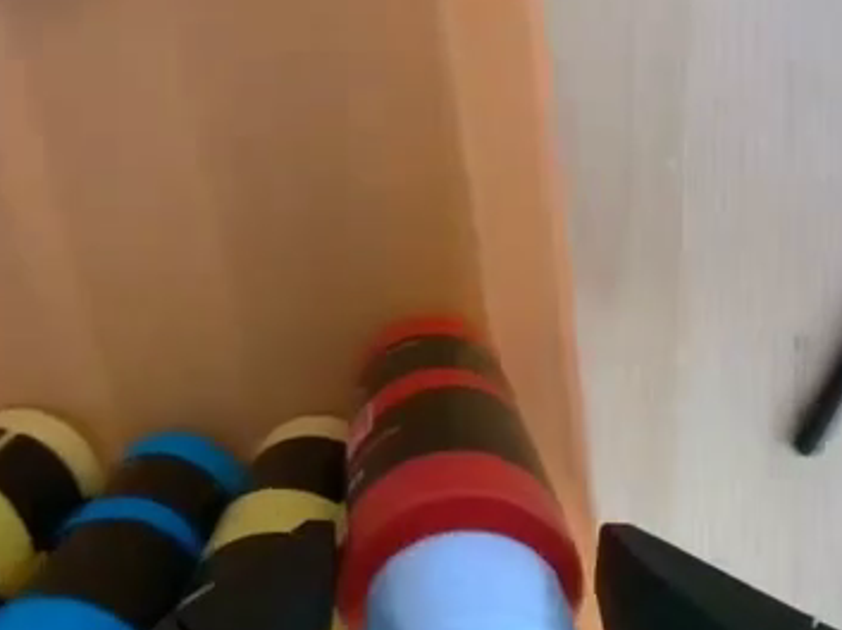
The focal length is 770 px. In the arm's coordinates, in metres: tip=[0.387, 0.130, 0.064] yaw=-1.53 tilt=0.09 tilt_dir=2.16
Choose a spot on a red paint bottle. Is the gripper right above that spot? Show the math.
Red paint bottle: at (447, 497)
Spot straight below the gripper: (464, 555)
Offset right in the image ≈ -0.002 m
Offset up in the image ≈ 0.014 m
Image right, in the arm's axes = (cos(yaw), sin(yaw)) = (cos(-1.53), sin(-1.53)) = (0.041, -0.999)
Image up, in the arm's axes = (-sin(yaw), cos(yaw)) = (0.999, 0.041)
Move = offset right × image right + offset up × image up = -0.002 × (0.041, -0.999) + 0.014 × (0.999, 0.041) = (0.014, 0.003) m
Goal = tip + move = (0.387, 0.130) + (0.014, 0.003) = (0.401, 0.133) m
Distance to move = √(0.014² + 0.003²) = 0.014 m
Lined up (within 0.02 m)? 0.014 < 0.02, so yes
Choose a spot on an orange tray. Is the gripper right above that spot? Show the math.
Orange tray: at (101, 196)
Spot straight below the gripper: (464, 555)
Offset right in the image ≈ -0.075 m
Offset up in the image ≈ 0.041 m
Image right, in the arm's axes = (cos(yaw), sin(yaw)) = (cos(-1.53), sin(-1.53)) = (0.041, -0.999)
Image up, in the arm's axes = (-sin(yaw), cos(yaw)) = (0.999, 0.041)
Move = offset right × image right + offset up × image up = -0.075 × (0.041, -0.999) + 0.041 × (0.999, 0.041) = (0.038, 0.077) m
Goal = tip + move = (0.387, 0.130) + (0.038, 0.077) = (0.425, 0.207) m
Distance to move = √(0.038² + 0.077²) = 0.086 m
Lined up (within 0.02 m)? 0.086 ≥ 0.02, so no
